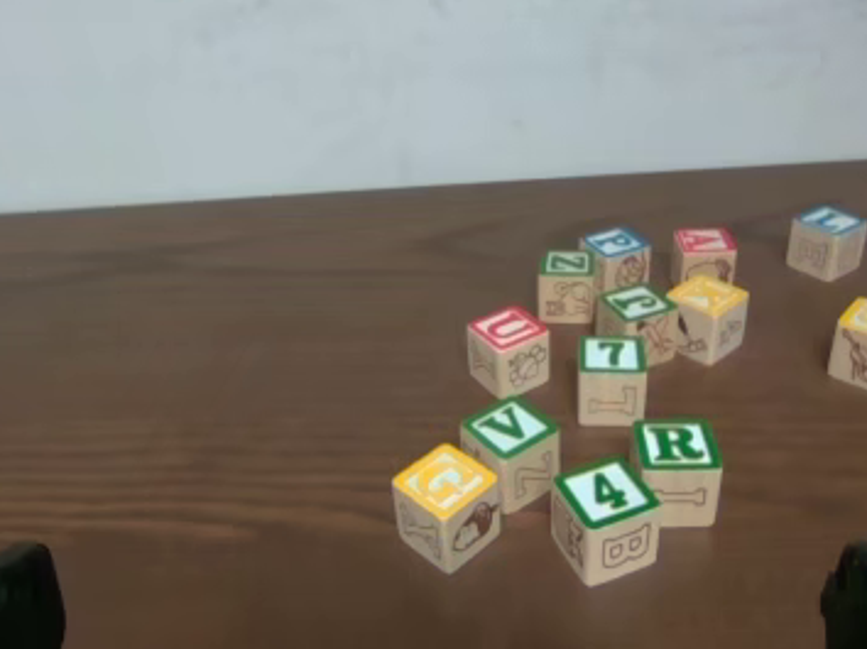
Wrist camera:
What distance along the pointing axis separates the jaws from the yellow-faced cube at column 442, row 488, in cm? 16.6
Could you work out how far sideways the hand needs to shift to line up with the yellow-faced cube at column 442, row 488, in cm? 0.3 to the right
